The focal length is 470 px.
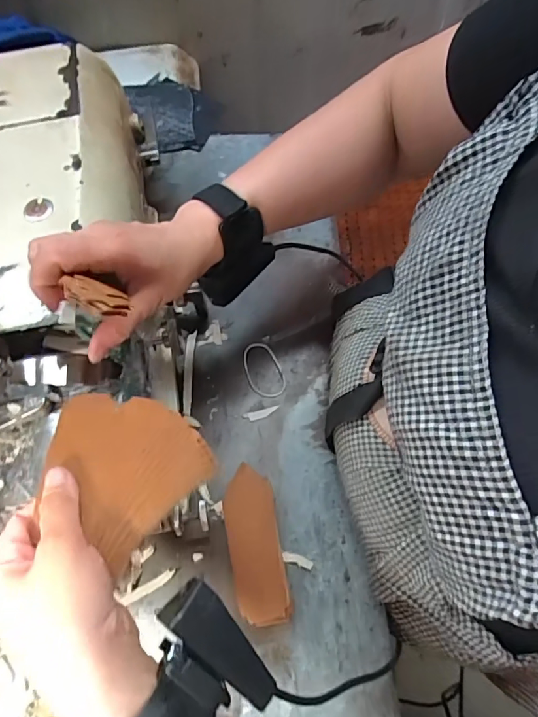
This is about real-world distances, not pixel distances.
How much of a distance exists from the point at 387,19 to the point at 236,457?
63.7cm

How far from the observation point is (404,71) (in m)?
0.346

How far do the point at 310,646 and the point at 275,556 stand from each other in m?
0.075

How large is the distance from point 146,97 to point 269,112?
265 millimetres

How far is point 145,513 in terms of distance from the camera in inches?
10.14

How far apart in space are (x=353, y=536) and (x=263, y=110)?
0.698 metres

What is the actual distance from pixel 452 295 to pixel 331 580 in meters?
0.283

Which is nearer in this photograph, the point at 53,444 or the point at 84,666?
the point at 84,666

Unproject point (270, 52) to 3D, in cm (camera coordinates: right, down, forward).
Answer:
(0.1, -43.3, 67.2)

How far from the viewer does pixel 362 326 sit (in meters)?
0.363

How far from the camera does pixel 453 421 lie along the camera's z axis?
8.12 inches

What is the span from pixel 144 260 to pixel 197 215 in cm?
6.1

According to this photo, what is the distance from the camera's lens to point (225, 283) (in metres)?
0.398

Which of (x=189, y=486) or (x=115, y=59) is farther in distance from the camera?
(x=115, y=59)

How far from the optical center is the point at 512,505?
0.595 ft

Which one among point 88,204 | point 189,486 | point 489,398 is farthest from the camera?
point 88,204

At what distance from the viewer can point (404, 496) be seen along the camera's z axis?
11.91 inches

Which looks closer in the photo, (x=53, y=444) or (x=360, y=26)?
(x=53, y=444)

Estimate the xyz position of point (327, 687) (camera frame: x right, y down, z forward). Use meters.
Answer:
(0.045, 0.258, 0.359)

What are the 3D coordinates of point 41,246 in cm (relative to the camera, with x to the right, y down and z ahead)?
(-13.9, -6.8, 28.4)

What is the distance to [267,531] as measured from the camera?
397 millimetres

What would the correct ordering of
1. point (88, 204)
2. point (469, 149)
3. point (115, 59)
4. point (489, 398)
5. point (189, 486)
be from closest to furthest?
1. point (489, 398)
2. point (469, 149)
3. point (189, 486)
4. point (88, 204)
5. point (115, 59)

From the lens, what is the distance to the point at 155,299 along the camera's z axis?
13.04 inches
